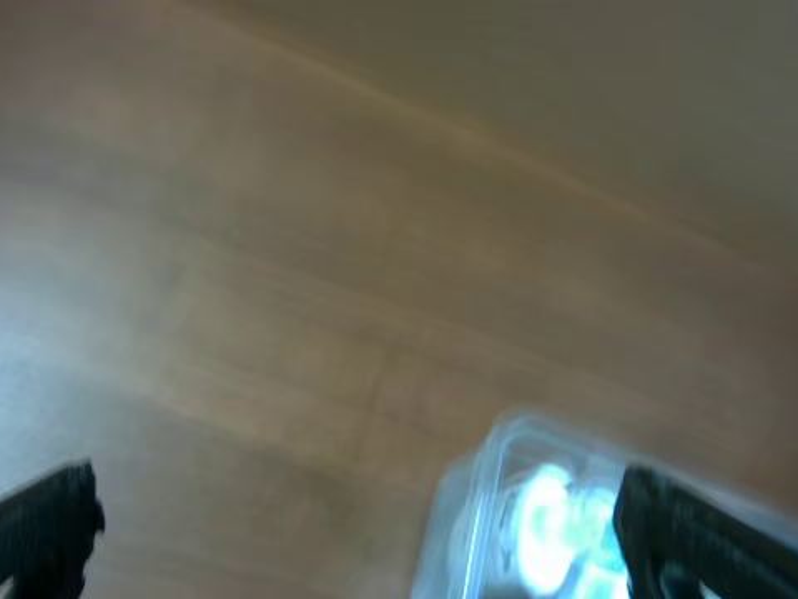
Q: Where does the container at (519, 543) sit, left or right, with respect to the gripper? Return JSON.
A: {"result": "right"}
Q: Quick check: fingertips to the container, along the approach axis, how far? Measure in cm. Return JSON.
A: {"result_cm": 14.1}
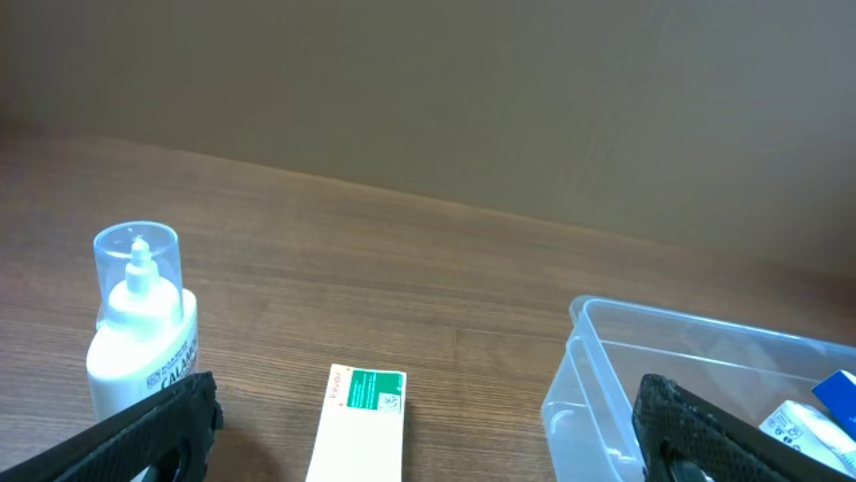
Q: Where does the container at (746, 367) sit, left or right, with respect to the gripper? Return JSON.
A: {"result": "right"}
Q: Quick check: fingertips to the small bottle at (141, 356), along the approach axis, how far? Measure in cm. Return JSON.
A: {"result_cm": 7.3}
